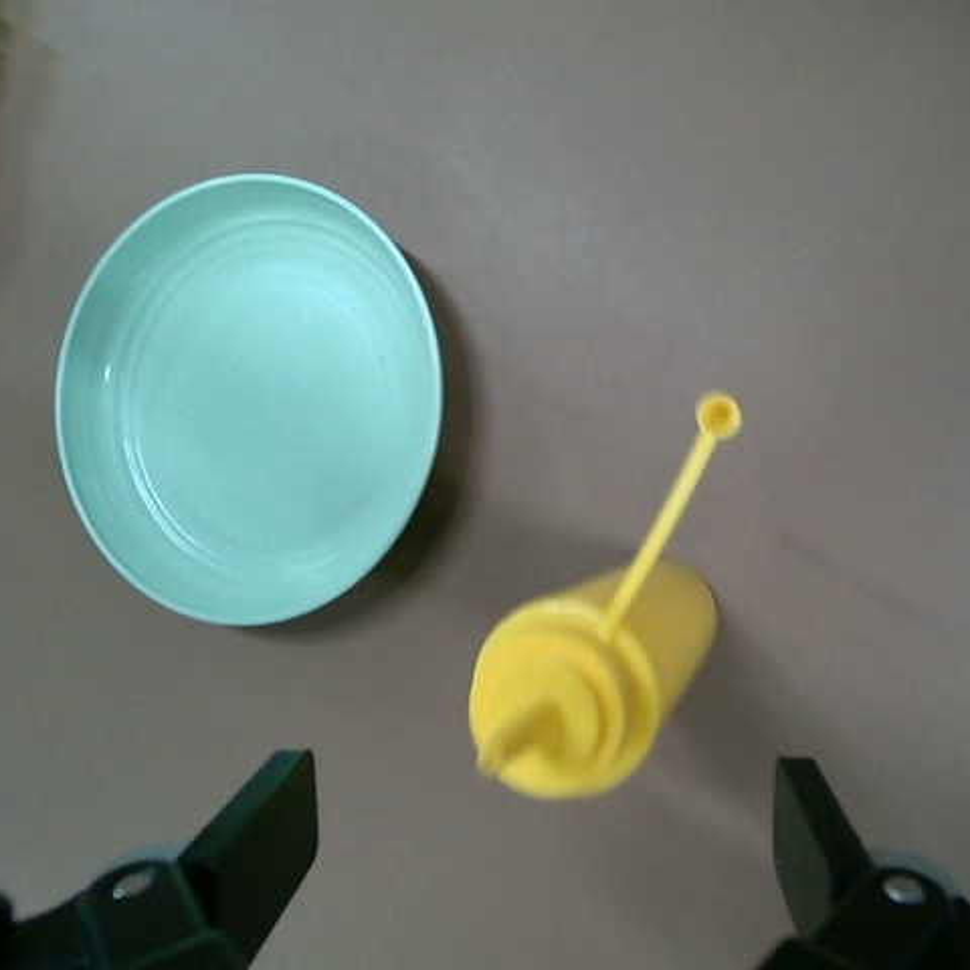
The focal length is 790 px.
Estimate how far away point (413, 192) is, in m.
0.352
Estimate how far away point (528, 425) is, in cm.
33.6
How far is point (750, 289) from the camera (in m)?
0.314
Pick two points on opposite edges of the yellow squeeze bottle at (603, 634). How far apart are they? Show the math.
Physical size ≈ 11.9 cm
Opposite edges: (512, 787), (739, 409)
Size in pixels = √((739 − 512)² + (787 − 409)²) = 441 px
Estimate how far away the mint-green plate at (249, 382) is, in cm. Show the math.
Physical size ≈ 19.8 cm
Opposite edges: (235, 624), (261, 176)
Size in pixels = √((261 − 235)² + (624 − 176)²) = 449 px
Distance = focal length × physical size ÷ size in pixels = 790 × 19.8 ÷ 449 = 34.8 cm
